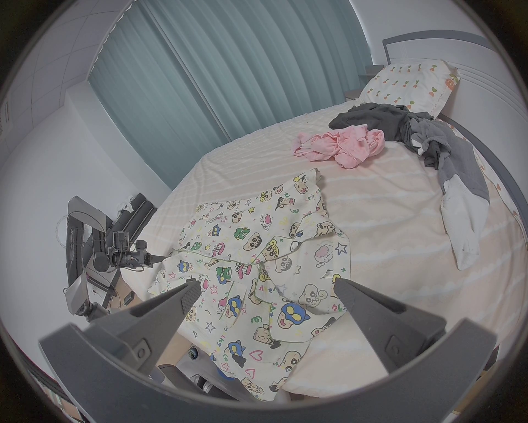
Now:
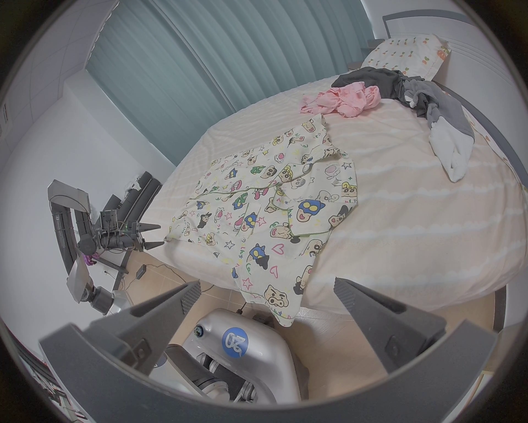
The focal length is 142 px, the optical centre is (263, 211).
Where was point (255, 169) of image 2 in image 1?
[238, 233]
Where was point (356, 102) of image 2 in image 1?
[357, 151]
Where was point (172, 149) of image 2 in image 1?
[167, 171]
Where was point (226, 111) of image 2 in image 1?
[221, 139]
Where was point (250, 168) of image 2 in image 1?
[234, 229]
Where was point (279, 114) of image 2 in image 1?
[271, 153]
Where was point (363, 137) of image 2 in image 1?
[364, 202]
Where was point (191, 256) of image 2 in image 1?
hidden
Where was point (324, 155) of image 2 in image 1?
[315, 234]
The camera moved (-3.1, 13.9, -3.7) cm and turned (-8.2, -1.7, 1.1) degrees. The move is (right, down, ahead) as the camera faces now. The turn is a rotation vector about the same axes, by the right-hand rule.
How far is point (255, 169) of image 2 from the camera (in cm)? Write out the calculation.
In image 1: (238, 233)
Lens distortion: small
With the camera's turn undone = (238, 233) rotated by (8.2, 1.7, -1.1) degrees = (243, 213)
Shift in y = 213 - 169 = 44 px
Pixels from centre = 213 - 211 = 2 px
Depth = (focal length * move down - pixels from centre * move ahead) / shift = (142 * 13.9 - 2 * (-3.7)) / 44 = (1973.8 - (-7.4)) / 44 = 1981.2 / 44 = 45.0 cm
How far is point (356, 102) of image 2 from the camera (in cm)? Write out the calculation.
In image 1: (357, 151)
Lens distortion: too large to triangulate
Depth by eye: about 34.9 cm
